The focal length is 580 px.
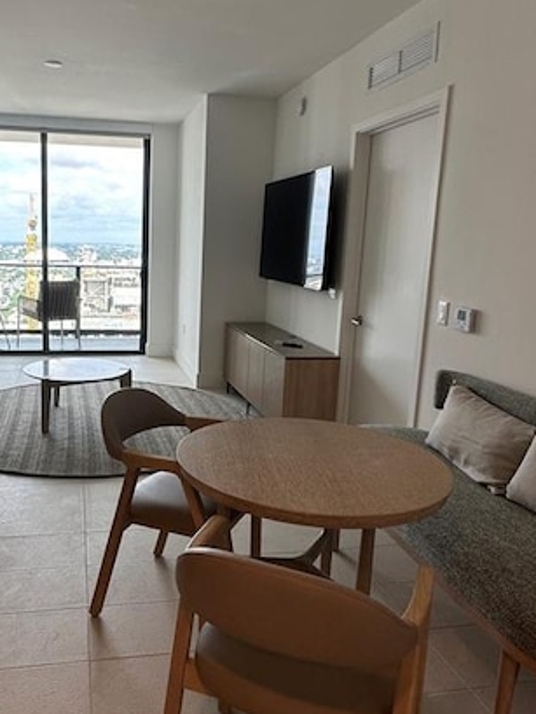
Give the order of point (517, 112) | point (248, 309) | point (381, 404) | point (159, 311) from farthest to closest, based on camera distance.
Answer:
point (159, 311) → point (248, 309) → point (381, 404) → point (517, 112)

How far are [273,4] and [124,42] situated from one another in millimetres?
1099

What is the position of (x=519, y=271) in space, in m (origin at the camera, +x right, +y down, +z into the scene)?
(1.00, -0.36, 2.59)

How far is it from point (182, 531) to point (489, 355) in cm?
158

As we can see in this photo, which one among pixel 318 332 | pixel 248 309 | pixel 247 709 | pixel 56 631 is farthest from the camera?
pixel 248 309

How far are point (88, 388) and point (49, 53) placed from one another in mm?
2831

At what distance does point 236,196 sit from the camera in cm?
538

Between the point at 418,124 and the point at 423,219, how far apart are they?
0.55 metres

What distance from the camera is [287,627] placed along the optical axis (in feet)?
3.74

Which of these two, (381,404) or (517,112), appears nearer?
(517,112)

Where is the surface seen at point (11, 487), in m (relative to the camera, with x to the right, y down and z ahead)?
(-1.47, 0.74, 3.13)

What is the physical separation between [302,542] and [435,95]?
2317 millimetres

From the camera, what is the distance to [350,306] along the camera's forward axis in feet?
13.4

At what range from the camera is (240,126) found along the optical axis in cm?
527

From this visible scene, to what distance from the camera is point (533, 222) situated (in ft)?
8.25

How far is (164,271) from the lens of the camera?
6.60 metres

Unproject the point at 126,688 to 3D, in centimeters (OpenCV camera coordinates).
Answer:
(-46, 106, 183)

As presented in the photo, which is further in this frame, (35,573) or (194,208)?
(194,208)

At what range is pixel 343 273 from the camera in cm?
407

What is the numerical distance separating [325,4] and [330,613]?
319 cm

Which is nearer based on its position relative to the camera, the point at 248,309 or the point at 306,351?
the point at 306,351

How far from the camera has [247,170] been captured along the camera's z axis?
17.6ft

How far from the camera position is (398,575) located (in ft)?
8.82
